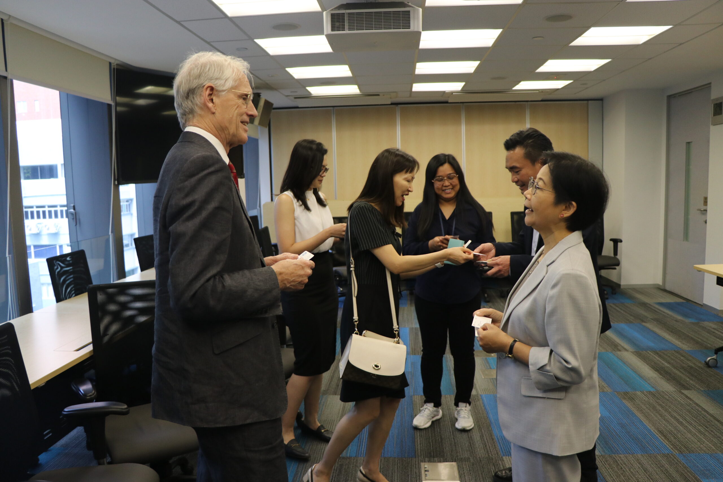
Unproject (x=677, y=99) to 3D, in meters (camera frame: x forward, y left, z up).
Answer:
(6.49, -4.09, 1.83)

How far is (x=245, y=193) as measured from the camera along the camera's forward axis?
288 inches

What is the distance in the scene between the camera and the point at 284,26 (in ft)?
12.1

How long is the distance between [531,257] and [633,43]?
3158 millimetres

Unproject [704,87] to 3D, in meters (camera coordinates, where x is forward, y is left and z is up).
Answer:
(5.84, -3.99, 1.78)

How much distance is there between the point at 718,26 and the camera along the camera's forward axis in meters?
3.78

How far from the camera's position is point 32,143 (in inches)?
155

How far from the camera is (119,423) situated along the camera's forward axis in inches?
80.0

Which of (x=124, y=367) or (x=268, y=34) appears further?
(x=268, y=34)

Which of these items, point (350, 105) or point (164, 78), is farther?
point (350, 105)

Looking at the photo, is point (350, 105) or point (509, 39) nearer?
point (509, 39)

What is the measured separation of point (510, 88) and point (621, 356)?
375 cm

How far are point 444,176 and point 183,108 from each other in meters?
1.75

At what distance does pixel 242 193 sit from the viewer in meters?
6.96

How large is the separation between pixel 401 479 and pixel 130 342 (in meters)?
1.45

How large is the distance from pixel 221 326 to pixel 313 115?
23.2 ft

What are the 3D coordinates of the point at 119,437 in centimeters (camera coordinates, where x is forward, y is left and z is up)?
(193, 93, -76)

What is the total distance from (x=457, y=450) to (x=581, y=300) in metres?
1.79

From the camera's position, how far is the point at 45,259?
12.7ft

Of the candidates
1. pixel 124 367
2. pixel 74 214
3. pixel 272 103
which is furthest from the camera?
pixel 272 103

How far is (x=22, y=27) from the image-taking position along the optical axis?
3455 mm

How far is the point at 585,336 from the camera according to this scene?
1.28 metres

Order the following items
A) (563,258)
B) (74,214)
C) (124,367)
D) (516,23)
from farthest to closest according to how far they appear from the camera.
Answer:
(74,214)
(516,23)
(124,367)
(563,258)
